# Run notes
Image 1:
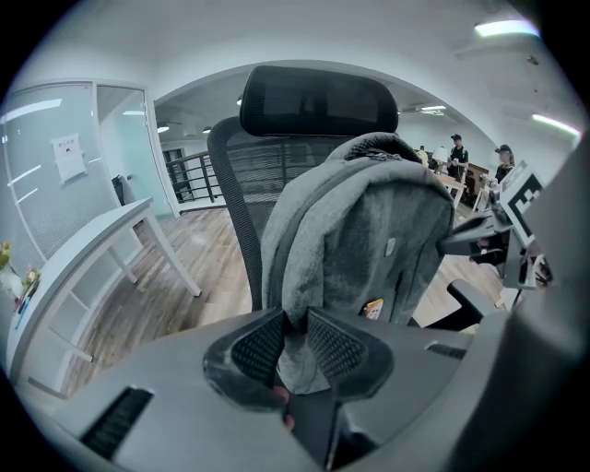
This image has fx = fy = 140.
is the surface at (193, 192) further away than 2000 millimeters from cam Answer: yes
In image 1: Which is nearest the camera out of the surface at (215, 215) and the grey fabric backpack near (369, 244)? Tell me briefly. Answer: The grey fabric backpack near (369, 244) is nearer.
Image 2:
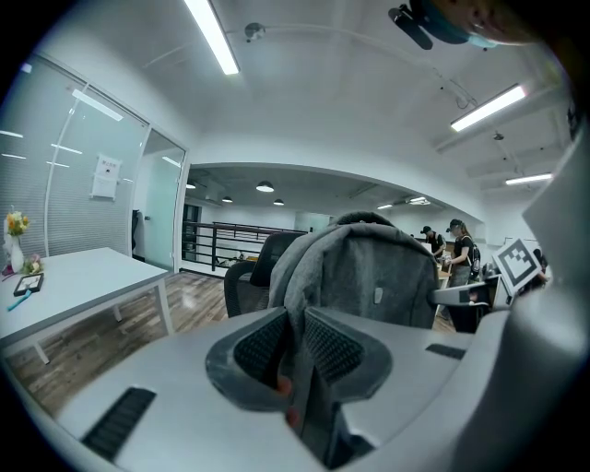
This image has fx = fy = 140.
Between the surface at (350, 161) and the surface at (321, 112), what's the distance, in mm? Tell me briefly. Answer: Just about 1090 millimeters.
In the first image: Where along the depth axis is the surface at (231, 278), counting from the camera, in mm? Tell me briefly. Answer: Its depth is about 1069 millimeters.
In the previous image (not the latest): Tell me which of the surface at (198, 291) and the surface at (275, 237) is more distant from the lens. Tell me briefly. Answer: The surface at (198, 291) is deeper.
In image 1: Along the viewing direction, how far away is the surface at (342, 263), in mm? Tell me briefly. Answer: 122 millimeters or so.
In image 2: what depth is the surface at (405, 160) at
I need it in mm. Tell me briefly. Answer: Looks like 2231 millimeters.
